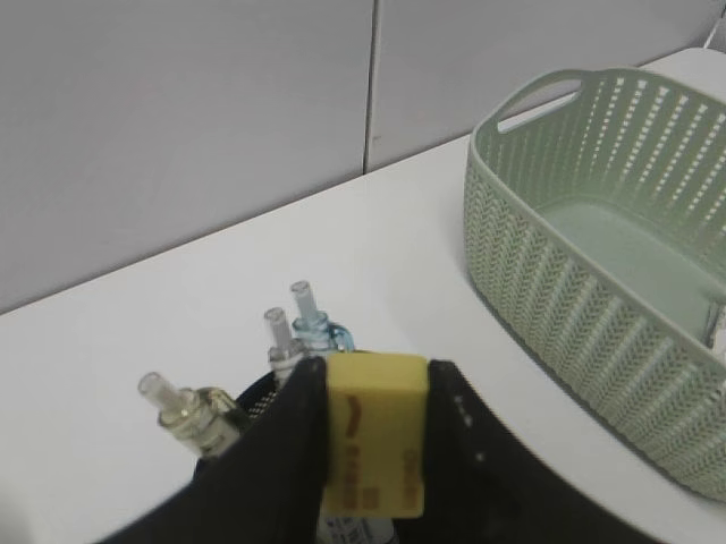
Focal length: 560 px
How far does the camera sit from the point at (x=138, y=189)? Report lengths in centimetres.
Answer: 29.7 centimeters
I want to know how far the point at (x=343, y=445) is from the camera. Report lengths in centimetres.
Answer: 10.5 centimeters
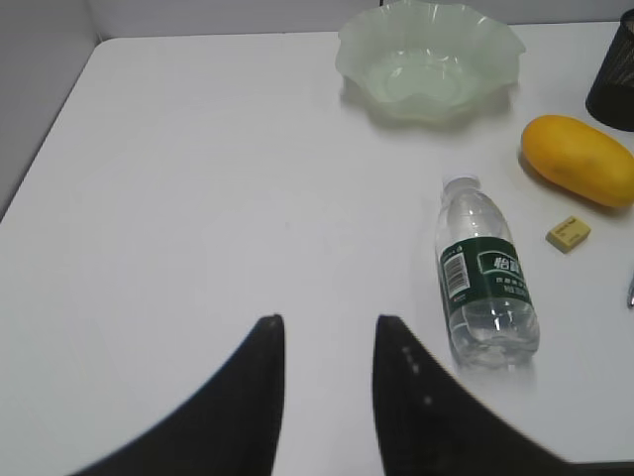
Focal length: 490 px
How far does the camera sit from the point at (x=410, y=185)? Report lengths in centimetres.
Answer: 49.0 centimeters
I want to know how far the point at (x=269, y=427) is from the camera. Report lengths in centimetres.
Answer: 9.8 centimeters
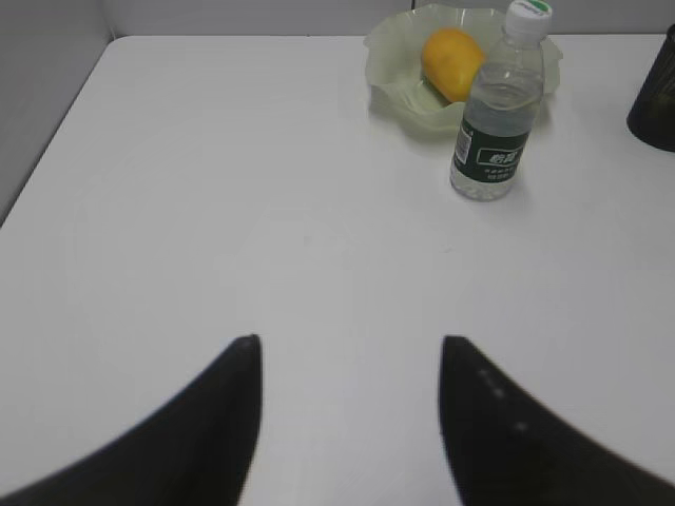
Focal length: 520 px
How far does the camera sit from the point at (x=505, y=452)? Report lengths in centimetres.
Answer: 7.8 centimeters
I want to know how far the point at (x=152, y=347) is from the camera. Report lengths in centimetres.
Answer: 37.8 centimeters
